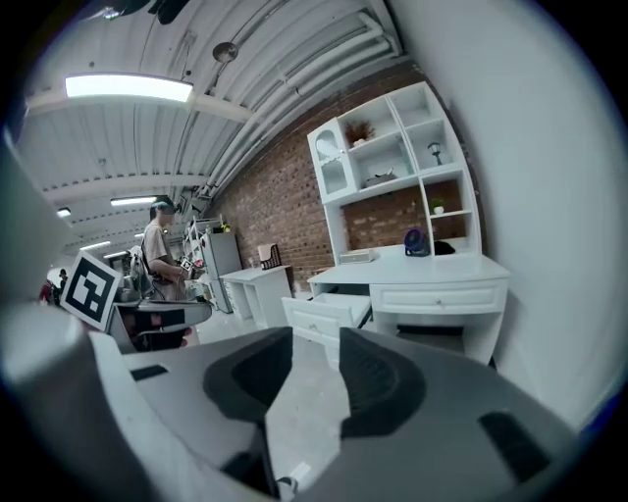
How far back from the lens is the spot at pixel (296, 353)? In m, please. 1.23 metres
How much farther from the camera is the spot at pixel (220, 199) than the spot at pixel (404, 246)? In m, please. 1.90 metres
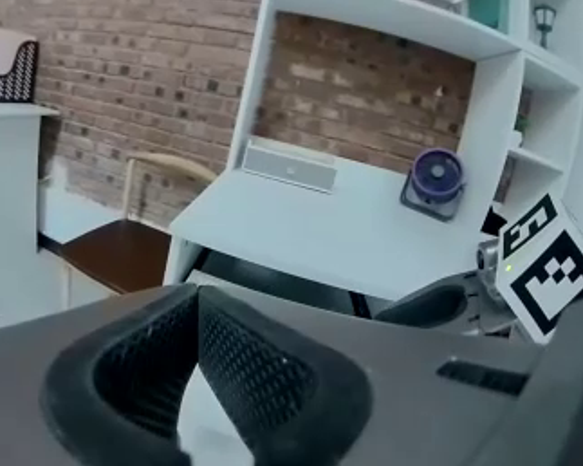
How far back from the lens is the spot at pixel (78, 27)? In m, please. 0.65 metres
